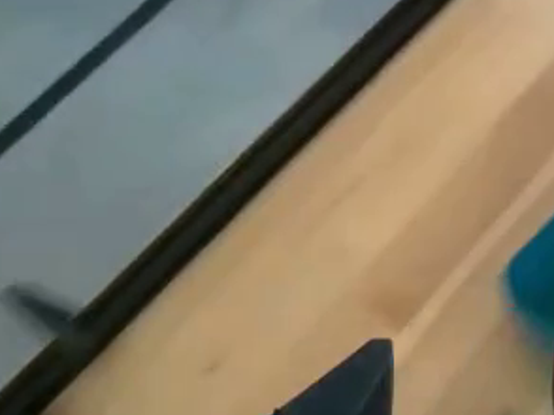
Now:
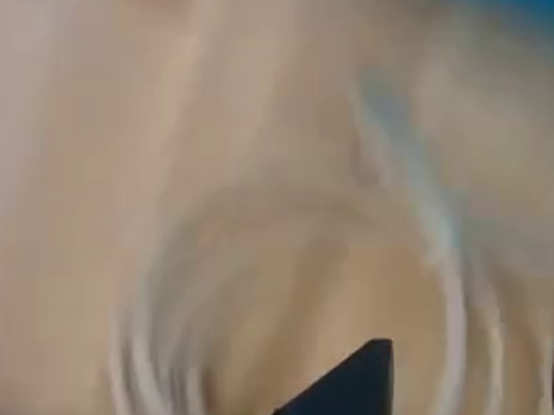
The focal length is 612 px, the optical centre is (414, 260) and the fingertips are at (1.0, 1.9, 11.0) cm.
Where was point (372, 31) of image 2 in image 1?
[509, 381]
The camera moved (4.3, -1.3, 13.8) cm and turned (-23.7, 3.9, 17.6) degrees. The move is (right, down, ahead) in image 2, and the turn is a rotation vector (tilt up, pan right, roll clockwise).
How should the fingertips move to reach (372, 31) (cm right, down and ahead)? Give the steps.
Same point in image 1: (509, 381)
Lens distortion: small
Without the rotation = (509, 381) rotated by (23.7, -3.9, -17.6) degrees = (461, 100)
Shift in x = 461 − 372 = 89 px
Pixels from centre = 461 − 414 = 47 px
Depth = (focal length × move right − pixels from centre × move ahead) / shift = (612 × 4.3 − 47 × 13.8) / 89 = (2631.6 − 648.6) / 89 = 1983 / 89 = 22.3 cm
Right of the camera = (x − centre x) × depth / focal length = (372 − 414) × 22.3 / 612 = -1.5 cm
Down from the camera = (y − centre y) × depth / focal length = (31 − 260) × 22.3 / 612 = -8.3 cm
From the fingertips = (right, down, depth) − fingertips = (-1.5, -8.3, 22.3) − (1.0, 1.9, 11.0) = (-2.5, -10.2, 11.3) cm
Is that point where the fingertips would close? no
